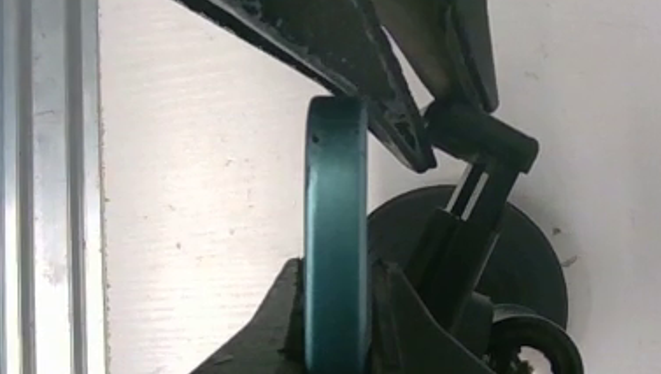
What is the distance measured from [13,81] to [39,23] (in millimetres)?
36

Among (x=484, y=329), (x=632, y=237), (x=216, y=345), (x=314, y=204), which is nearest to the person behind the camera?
(x=314, y=204)

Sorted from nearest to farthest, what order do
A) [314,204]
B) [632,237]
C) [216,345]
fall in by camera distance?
[314,204] → [632,237] → [216,345]

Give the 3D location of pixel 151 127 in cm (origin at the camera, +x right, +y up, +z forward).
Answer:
(-9.5, 3.2, 40.7)

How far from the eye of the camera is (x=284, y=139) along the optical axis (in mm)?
393

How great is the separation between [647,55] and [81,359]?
12.94 inches

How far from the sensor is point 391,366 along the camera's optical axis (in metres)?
0.09

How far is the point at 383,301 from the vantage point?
112 mm

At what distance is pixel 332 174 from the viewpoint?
9.4 cm

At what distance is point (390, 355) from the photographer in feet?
0.30

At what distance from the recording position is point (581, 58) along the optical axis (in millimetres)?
371

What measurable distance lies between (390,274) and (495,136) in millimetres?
49

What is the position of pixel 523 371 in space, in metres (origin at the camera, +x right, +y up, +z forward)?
(0.044, -0.042, 0.171)

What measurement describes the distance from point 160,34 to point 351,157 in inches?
13.33

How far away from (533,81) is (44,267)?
27.6 centimetres

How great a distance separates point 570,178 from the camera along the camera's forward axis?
367 mm

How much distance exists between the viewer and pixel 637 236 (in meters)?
0.36

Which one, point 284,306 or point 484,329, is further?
point 484,329

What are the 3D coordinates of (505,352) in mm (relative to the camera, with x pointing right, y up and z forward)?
(40, -37, 170)

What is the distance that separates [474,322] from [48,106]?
32.6 cm

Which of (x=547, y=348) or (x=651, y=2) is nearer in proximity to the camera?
(x=547, y=348)

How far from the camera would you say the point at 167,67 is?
40.8 cm

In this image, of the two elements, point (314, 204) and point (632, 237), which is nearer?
point (314, 204)
